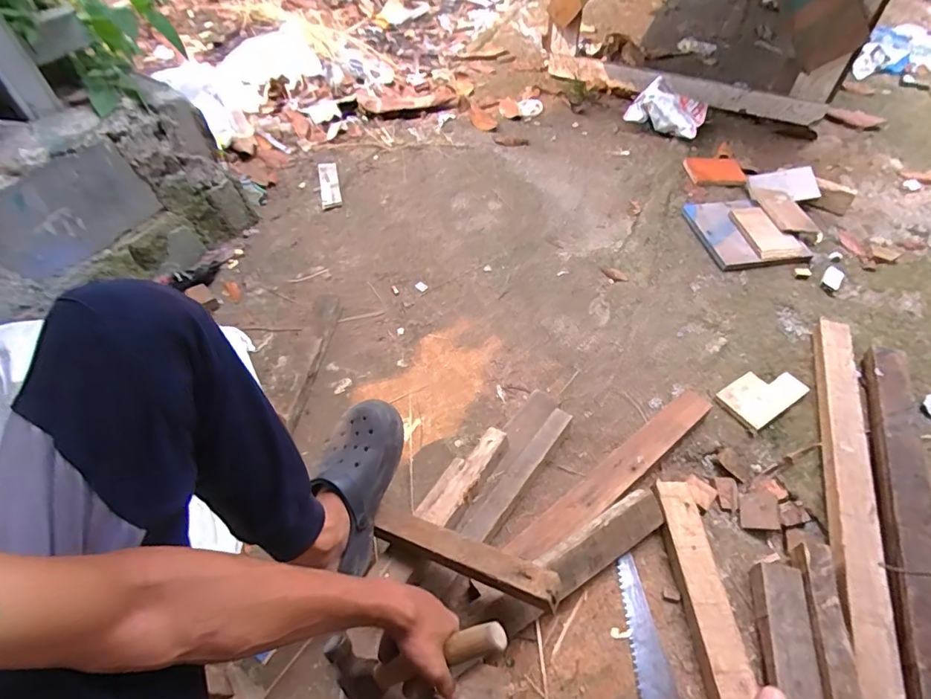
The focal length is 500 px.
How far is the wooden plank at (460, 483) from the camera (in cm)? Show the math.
Endpoints: (500, 429), (428, 521)
Actual span: about 20.3 cm
Span in pixels = sqrt((500 - 428)^2 + (521 - 429)^2) = 117 px
Depth = focal length * actual span / span in pixels = 500 * 20.3 / 117 = 86.8 cm
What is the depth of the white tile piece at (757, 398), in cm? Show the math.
Endpoints: (734, 415), (789, 373)
Actual span: about 14.5 cm
Span in pixels = sqrt((789 - 734)^2 + (415 - 373)^2) = 69 px
Depth = focal length * actual span / span in pixels = 500 * 14.5 / 69 = 105.1 cm
